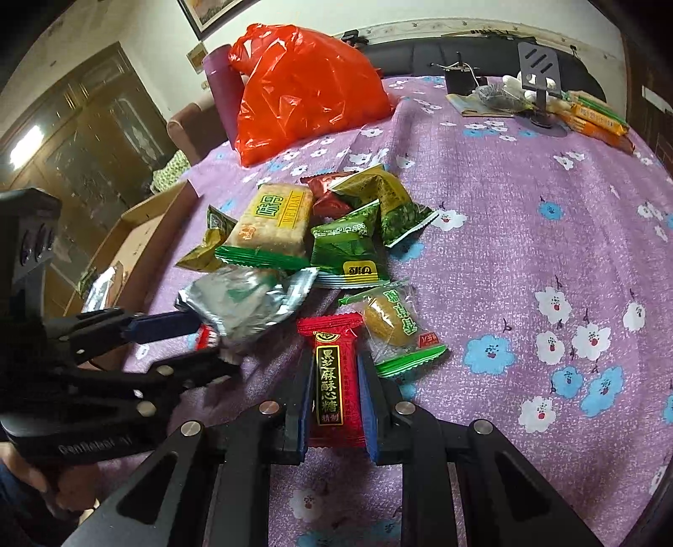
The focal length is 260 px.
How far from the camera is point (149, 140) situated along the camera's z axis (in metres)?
2.20

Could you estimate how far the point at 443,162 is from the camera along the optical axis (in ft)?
0.66

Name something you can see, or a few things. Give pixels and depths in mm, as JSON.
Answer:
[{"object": "red candy packet", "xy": [335, 379], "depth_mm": 107}, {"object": "orange plastic bag", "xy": [303, 88], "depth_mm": 268}, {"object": "purple flowered tablecloth", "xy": [526, 236], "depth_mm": 133}, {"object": "purple bottle", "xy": [221, 88], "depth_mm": 333}, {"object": "yellow cracker pack", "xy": [274, 223], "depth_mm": 160}]

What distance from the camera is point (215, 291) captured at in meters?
0.14

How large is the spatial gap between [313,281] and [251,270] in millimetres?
38

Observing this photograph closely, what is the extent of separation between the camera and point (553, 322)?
9.9 cm

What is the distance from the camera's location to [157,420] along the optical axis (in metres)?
0.07

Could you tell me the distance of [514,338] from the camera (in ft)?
0.34

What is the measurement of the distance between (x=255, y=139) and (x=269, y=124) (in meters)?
0.03

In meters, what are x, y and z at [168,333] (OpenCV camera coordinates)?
(-0.113, 0.030, 0.150)

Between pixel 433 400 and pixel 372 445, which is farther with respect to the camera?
pixel 433 400

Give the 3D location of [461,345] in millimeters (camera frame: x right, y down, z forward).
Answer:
(64, 27, 115)

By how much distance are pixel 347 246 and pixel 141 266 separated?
9.53 inches

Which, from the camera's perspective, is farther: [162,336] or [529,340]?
[162,336]

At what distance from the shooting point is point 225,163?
391 mm

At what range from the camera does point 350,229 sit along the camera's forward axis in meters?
0.14

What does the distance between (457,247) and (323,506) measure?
16.4 centimetres

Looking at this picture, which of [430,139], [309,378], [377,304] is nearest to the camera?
[309,378]
